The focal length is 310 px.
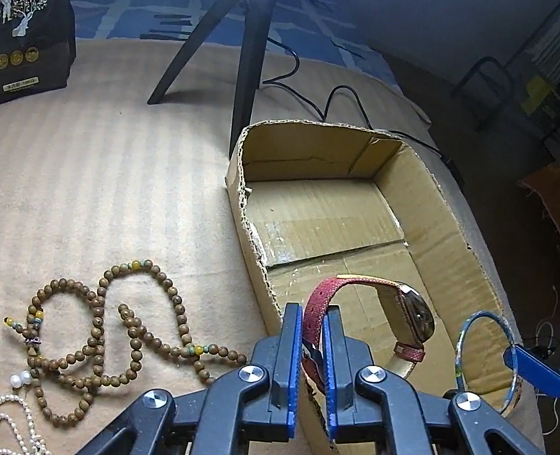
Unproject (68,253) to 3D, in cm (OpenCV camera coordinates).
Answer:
(-15.3, 1.7, 18.4)

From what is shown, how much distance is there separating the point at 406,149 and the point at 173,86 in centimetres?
25.6

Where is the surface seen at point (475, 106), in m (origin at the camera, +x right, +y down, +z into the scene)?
(1.243, -0.799, 1.602)

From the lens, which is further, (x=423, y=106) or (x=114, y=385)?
(x=423, y=106)

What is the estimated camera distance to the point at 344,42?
56.5 cm

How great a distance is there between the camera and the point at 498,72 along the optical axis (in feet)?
4.334

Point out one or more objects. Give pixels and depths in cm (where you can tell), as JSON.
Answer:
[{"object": "wooden bead necklace", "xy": [107, 335]}, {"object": "watch", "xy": [415, 314], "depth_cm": 12.0}]

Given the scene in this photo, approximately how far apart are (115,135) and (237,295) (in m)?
0.183

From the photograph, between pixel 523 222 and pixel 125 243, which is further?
pixel 523 222

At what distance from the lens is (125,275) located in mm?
192

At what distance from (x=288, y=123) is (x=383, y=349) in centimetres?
18.6

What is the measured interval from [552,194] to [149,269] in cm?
164.3

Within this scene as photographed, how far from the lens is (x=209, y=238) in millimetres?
228

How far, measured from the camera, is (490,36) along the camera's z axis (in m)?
1.313

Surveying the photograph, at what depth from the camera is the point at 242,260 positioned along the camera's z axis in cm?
22.6

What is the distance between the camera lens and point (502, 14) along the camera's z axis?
1.157 meters

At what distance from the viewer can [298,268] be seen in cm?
23.1

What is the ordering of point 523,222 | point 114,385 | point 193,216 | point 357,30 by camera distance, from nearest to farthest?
point 114,385 → point 193,216 → point 357,30 → point 523,222
